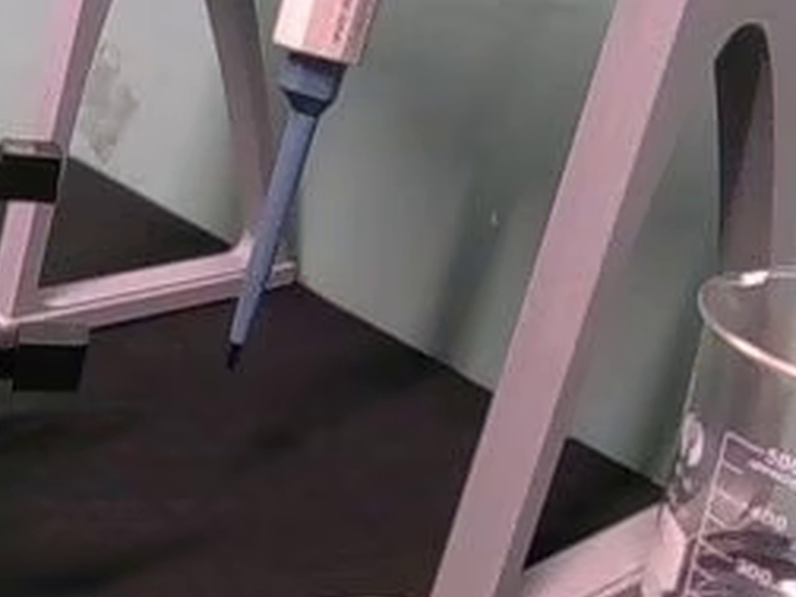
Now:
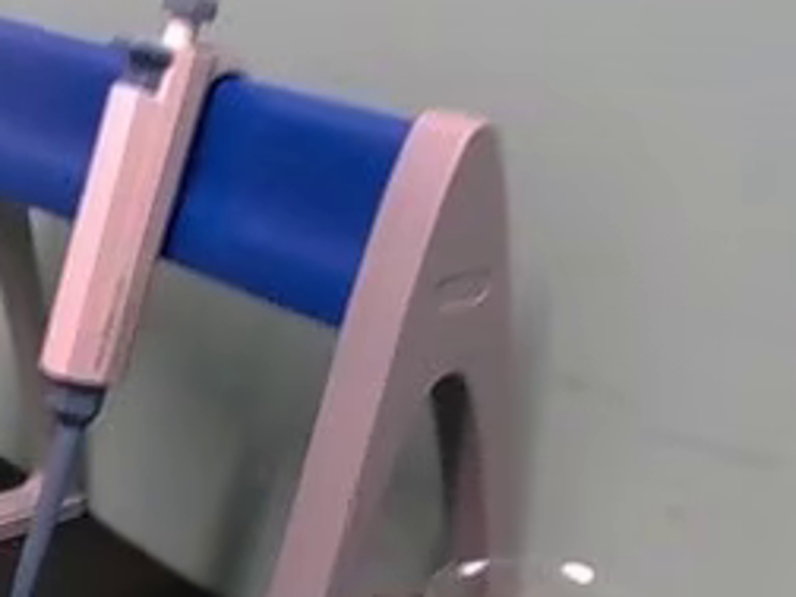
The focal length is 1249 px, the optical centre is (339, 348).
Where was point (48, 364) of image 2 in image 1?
[282, 39]
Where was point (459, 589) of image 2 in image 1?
[735, 302]
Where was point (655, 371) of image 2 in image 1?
out of view
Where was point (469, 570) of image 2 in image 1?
[748, 280]
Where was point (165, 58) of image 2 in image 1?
out of view
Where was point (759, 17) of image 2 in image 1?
out of view
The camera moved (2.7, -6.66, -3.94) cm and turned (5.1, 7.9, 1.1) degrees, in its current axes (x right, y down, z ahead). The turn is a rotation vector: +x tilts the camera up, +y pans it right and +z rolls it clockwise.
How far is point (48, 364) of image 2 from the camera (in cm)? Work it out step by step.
In image 1: (282, 39)
Lens distortion: small
Without the rotation = (282, 39) rotated by (-5.1, -7.9, -1.1) degrees = (105, 154)
Shift in y = 154 - 364 = -210 px
Pixels from centre = 154 - 348 = -194 px
Depth = (focal length * move down - pixels from centre * move ahead) / shift = (1249 * (-6.66) - (-194) * (-3.94)) / (-210) = (-8318.34 - 764.36) / (-210) = -9082.7 / (-210) = 43.3 cm
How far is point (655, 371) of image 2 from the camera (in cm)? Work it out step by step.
In image 1: out of view, so can't triangulate
Estimated depth ≈ 43.6 cm
